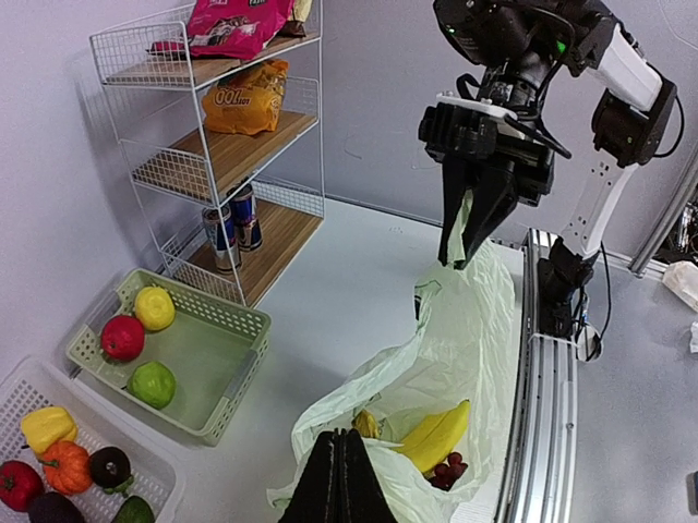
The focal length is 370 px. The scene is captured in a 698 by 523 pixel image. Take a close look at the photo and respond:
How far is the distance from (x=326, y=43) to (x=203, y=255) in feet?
1.667

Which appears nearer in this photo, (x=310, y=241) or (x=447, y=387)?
(x=447, y=387)

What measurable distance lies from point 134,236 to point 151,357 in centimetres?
24.1

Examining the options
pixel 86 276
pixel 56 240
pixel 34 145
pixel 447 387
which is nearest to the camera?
pixel 447 387

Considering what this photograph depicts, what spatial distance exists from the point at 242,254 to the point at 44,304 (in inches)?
15.69

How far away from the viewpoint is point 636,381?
511 mm

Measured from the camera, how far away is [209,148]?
1.880ft

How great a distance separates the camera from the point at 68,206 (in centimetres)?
48.2

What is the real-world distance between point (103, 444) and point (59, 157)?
17.36 inches

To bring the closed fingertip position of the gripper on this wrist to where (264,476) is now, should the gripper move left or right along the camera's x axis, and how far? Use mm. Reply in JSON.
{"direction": "left", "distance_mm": 102}

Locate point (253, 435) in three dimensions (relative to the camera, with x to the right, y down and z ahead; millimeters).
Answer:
(-124, 260, 485)

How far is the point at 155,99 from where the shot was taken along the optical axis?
0.593 m

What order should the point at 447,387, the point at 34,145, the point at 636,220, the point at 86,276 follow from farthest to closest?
1. the point at 636,220
2. the point at 86,276
3. the point at 34,145
4. the point at 447,387

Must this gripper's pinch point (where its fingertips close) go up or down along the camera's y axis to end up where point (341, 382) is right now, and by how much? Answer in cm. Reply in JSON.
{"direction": "down", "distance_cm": 14.4}

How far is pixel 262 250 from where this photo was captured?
747 mm

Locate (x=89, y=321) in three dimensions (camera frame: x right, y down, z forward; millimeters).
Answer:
(-414, 110, 516)

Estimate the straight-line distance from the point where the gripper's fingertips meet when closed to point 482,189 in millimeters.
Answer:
211

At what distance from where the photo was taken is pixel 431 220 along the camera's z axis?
85.2cm

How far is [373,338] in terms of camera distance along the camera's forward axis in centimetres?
61.2

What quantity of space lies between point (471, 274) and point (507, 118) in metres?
0.131

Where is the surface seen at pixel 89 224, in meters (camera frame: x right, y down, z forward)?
(-0.427, -0.053, 0.538)

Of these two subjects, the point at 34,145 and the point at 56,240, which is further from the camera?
the point at 56,240

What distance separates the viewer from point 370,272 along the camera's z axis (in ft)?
2.369

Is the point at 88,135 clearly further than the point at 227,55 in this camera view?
Yes

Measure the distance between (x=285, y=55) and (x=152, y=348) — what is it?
646 mm

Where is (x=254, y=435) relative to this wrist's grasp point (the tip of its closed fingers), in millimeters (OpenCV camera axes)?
(-122, 207, 392)

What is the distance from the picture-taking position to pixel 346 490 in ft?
0.211
